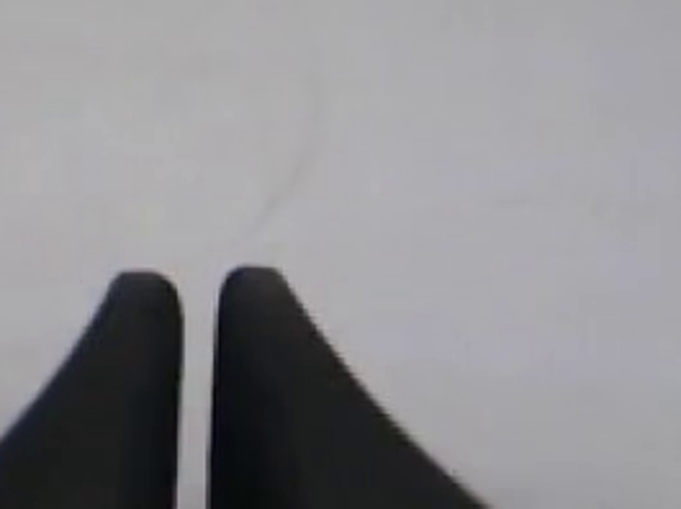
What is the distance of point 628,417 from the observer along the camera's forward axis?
30.8 cm

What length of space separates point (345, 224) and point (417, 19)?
54mm

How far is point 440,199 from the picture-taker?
312 millimetres

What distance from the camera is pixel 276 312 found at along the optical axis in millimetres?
108

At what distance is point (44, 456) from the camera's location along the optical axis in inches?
3.24

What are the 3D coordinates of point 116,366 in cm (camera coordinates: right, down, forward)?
(-1.7, 0.8, 9.6)

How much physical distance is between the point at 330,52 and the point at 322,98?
0.47 inches

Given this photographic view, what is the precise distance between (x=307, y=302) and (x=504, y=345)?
0.046 meters

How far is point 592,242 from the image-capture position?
31.1 cm

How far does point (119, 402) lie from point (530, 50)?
0.239 metres

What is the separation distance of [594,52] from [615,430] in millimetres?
87

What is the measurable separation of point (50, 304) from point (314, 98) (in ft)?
0.274

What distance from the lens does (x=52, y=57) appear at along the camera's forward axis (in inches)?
12.48

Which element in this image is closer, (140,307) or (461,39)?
(140,307)

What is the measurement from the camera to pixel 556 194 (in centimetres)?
31.2

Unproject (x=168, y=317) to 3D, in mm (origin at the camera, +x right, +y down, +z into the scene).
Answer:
(-14, 5, 107)

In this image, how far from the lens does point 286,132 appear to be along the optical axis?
31.4 cm

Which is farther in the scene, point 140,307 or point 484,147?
point 484,147

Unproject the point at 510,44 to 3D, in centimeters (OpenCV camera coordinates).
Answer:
(4.1, -5.1, 31.4)

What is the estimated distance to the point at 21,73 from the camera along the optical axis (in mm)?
317

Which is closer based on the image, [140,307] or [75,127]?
[140,307]
